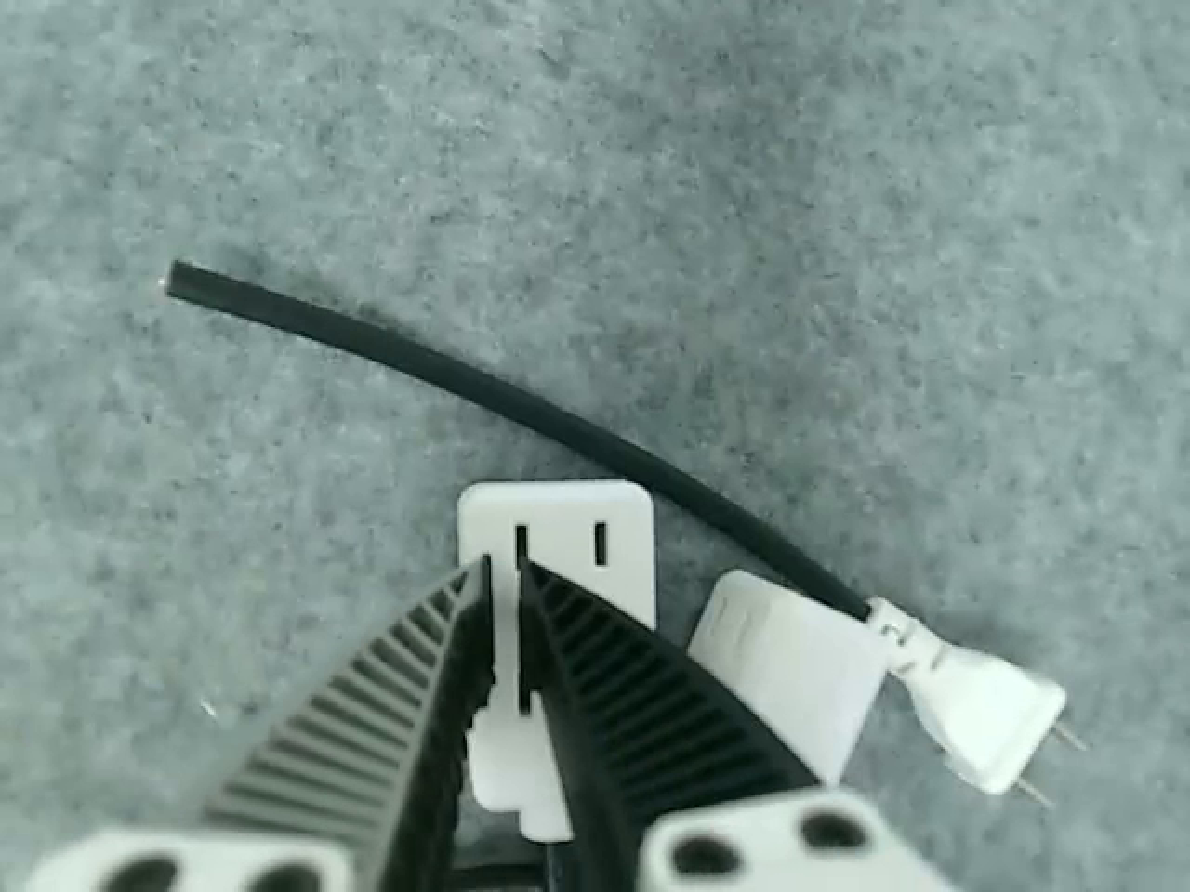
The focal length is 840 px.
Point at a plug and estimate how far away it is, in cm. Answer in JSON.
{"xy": [990, 710], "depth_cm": 14.2}
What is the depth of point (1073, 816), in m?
0.161
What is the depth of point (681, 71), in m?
0.142
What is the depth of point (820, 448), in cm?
14.8
